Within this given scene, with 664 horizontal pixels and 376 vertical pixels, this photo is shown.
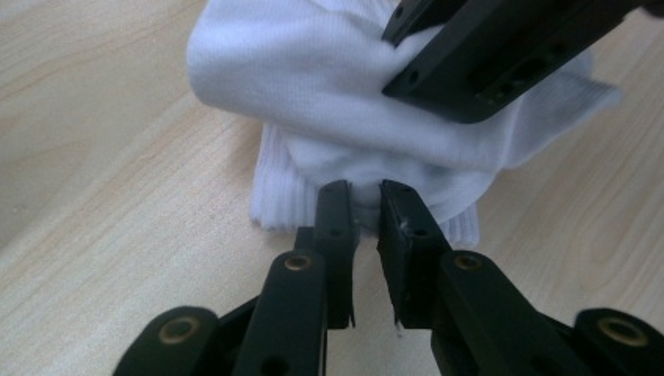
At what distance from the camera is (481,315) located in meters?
0.048

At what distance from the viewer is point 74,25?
12.3 centimetres

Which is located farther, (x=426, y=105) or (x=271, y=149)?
(x=271, y=149)

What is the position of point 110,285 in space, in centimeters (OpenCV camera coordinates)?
(-6.9, 3.0, 10.5)

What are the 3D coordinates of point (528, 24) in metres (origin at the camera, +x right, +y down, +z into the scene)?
(0.033, -0.028, 0.057)

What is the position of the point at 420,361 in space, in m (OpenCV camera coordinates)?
(0.030, 0.060, 0.117)

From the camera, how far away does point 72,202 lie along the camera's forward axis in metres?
0.109

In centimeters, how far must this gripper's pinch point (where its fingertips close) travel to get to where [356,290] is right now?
2.9

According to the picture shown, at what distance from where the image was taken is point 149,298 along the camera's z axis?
4.18 inches

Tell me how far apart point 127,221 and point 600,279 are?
0.180 m

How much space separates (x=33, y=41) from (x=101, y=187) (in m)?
0.059

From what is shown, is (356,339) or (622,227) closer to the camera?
(356,339)

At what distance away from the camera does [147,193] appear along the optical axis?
11.4 centimetres

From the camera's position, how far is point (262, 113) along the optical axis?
0.259 feet

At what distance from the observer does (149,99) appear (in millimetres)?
121

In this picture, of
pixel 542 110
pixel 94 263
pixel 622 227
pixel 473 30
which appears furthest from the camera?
pixel 622 227

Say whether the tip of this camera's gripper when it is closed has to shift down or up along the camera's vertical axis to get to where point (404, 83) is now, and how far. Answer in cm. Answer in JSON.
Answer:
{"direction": "up", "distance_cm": 2.9}

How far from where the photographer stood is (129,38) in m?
0.125

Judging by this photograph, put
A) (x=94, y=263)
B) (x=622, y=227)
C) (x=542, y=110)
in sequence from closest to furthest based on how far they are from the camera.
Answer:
(x=542, y=110), (x=94, y=263), (x=622, y=227)

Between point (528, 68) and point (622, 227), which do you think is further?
point (622, 227)

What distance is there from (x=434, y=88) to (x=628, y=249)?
0.136 meters

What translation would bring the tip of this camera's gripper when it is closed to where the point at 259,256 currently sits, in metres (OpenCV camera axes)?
(-0.034, 0.016, 0.002)

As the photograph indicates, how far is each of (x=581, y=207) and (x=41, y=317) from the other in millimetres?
200

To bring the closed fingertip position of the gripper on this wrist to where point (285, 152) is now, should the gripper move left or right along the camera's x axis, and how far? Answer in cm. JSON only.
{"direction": "left", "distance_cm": 2.3}

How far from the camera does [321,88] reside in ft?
0.248

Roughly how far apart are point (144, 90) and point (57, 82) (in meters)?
0.028

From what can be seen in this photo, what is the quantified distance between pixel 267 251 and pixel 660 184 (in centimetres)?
17.8
